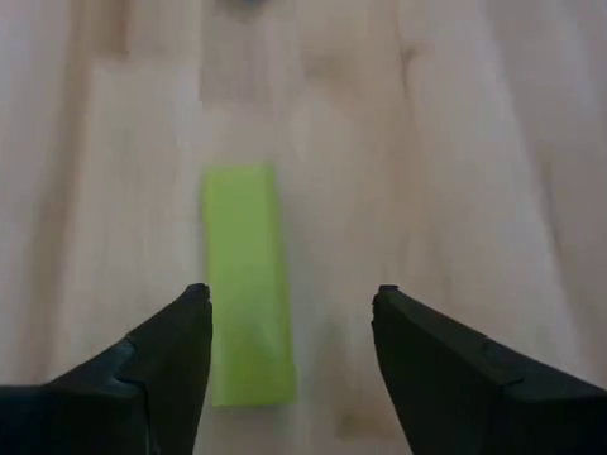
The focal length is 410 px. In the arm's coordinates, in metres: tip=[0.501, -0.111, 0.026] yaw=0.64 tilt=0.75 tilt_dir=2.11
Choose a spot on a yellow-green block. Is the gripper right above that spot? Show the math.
Yellow-green block: pixel (249, 285)
Going straight down, the gripper lands at: (285, 314)
Gap right in the image ≈ -0.011 m
Gap up in the image ≈ 0.008 m
Image right, in the arm's axes = (cos(yaw), sin(yaw)) = (cos(0.64), sin(0.64)) = (0.802, 0.597)
Image up, in the arm's axes = (-sin(yaw), cos(yaw)) = (-0.597, 0.802)
Move = gap right · image right + gap up · image up = -0.011 · (0.802, 0.597) + 0.008 · (-0.597, 0.802) = (-0.014, 0.000) m
Target = tip + move = (0.501, -0.111) + (-0.014, 0.000) = (0.487, -0.111) m
Distance to move = √((-0.014)² + 0.000²) = 0.014 m
Lined up (within 0.02 m)? 0.014 < 0.02, so yes
